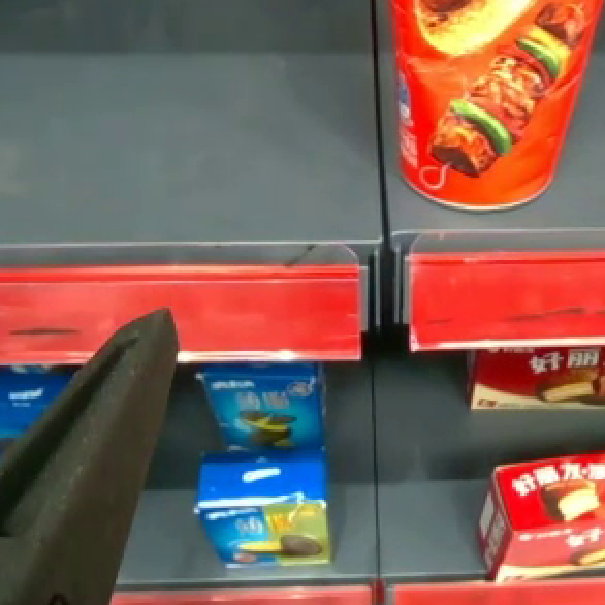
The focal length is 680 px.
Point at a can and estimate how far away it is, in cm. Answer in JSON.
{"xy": [494, 38], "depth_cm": 21.6}
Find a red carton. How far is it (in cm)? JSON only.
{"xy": [587, 511], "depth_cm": 51.1}
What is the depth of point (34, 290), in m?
0.257
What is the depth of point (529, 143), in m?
0.245
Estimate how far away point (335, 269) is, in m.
0.258
